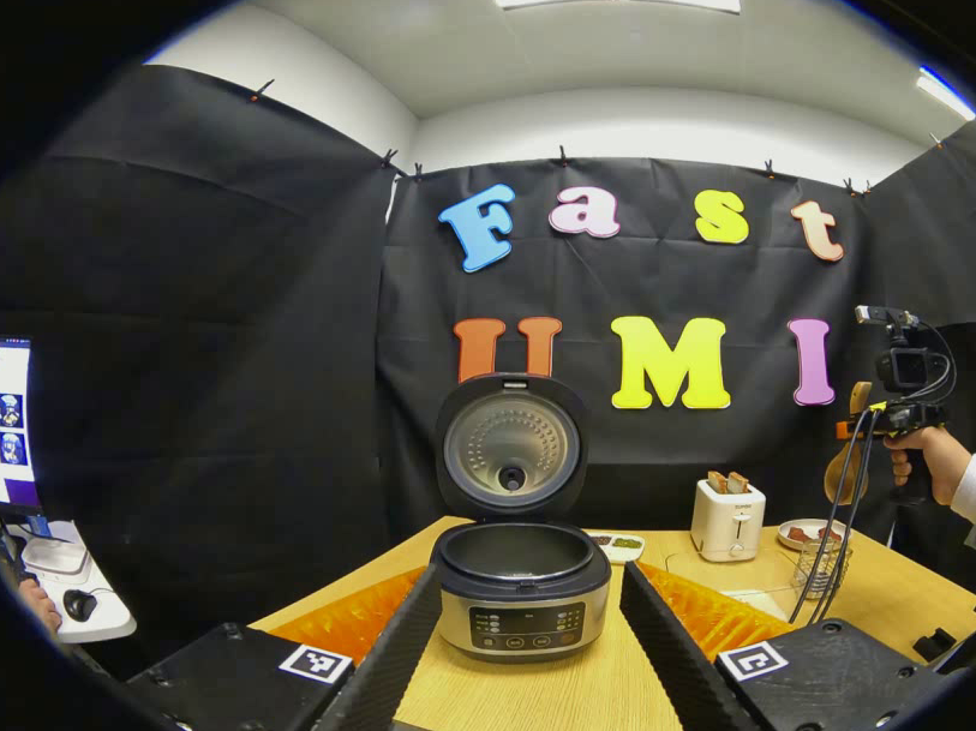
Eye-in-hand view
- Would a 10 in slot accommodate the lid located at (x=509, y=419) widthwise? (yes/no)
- yes
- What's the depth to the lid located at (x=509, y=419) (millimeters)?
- approximately 529 mm
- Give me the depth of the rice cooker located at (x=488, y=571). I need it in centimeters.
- approximately 39.6 cm
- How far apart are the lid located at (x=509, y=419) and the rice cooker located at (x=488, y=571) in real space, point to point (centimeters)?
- approximately 23.6 cm
